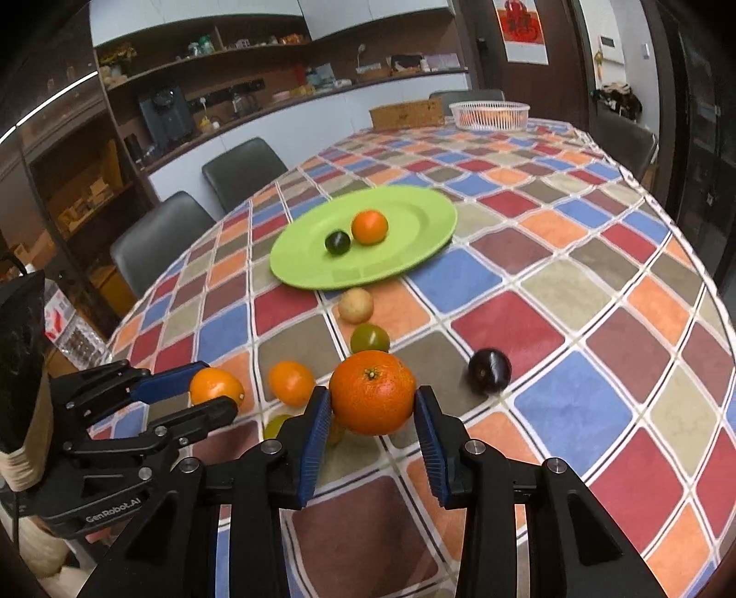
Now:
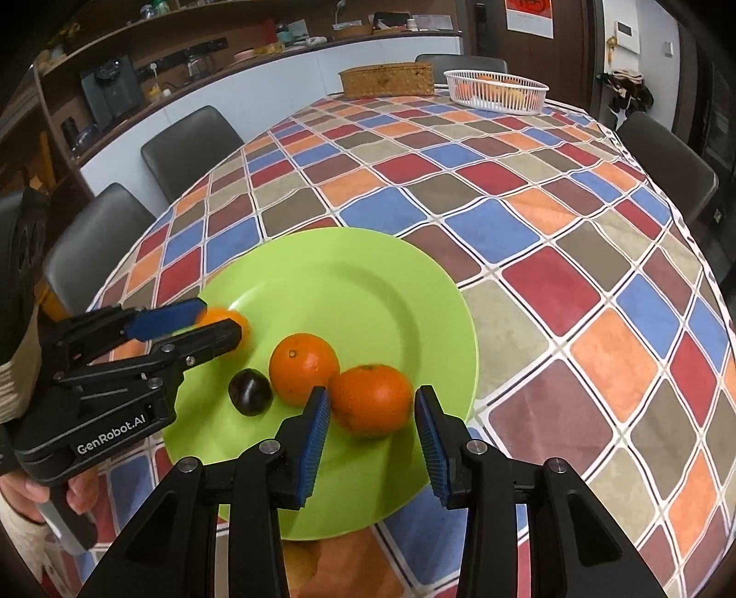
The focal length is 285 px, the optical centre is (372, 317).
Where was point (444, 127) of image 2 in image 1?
[449, 144]
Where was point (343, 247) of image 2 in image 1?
[385, 194]
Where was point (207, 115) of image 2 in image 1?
[257, 145]
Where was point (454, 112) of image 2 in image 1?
[458, 134]
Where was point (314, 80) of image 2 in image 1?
[345, 117]
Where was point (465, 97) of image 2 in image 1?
[467, 123]
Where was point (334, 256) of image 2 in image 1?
[380, 198]
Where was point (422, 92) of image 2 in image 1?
[434, 123]
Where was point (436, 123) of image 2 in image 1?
[443, 142]
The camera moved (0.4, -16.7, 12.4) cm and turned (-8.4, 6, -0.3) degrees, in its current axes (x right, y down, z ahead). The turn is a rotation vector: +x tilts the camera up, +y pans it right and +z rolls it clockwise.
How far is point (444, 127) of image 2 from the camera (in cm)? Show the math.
In image 1: (449, 144)
Lens distortion: too large to triangulate
Depth: about 39.4 cm
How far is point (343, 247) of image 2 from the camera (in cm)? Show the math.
In image 1: (385, 194)
Lens distortion: too large to triangulate
Depth: about 21.3 cm
